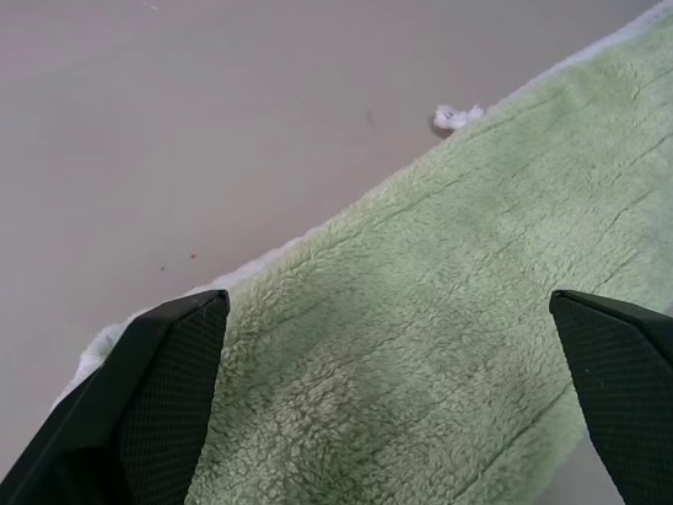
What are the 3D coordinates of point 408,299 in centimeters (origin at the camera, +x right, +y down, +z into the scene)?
(2.0, 1.3, 13.3)

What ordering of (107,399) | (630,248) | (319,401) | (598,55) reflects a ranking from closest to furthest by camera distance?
1. (107,399)
2. (319,401)
3. (630,248)
4. (598,55)

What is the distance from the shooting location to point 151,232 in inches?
6.90

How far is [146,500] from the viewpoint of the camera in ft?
0.21

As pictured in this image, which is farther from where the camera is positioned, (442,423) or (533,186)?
(533,186)

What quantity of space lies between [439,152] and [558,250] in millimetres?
50

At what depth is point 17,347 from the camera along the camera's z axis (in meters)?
0.15

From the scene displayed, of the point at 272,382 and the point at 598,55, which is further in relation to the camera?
the point at 598,55

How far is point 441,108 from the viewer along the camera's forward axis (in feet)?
0.73

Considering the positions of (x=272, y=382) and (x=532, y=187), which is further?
(x=532, y=187)

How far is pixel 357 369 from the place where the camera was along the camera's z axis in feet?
0.38

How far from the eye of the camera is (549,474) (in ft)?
0.37

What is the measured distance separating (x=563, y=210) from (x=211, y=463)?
0.437 feet

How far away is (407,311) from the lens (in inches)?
5.13

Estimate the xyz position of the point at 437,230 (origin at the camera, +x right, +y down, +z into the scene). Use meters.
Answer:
(0.031, -0.007, 0.149)

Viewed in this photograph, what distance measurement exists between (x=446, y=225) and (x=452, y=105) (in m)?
0.10

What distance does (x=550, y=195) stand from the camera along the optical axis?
16.5 cm

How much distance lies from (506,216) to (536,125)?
0.158 ft

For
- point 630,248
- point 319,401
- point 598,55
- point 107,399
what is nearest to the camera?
point 107,399

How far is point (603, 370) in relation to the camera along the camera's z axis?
0.274 feet

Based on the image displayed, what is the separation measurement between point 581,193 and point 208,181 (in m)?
0.14

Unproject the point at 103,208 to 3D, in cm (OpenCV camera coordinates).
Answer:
(-8.7, -1.7, 18.1)
